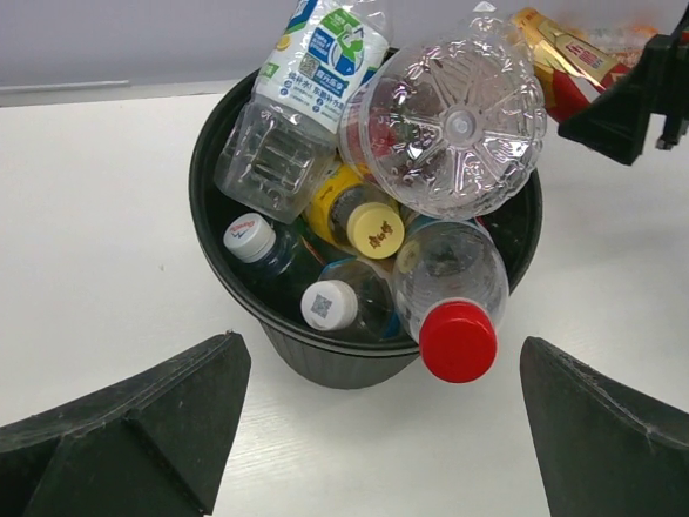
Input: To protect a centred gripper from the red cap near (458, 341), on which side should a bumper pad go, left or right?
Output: right
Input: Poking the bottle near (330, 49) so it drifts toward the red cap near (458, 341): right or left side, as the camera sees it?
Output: left
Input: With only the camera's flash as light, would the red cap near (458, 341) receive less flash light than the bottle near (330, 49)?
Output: no
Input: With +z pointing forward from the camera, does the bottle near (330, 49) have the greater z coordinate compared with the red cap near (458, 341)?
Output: yes
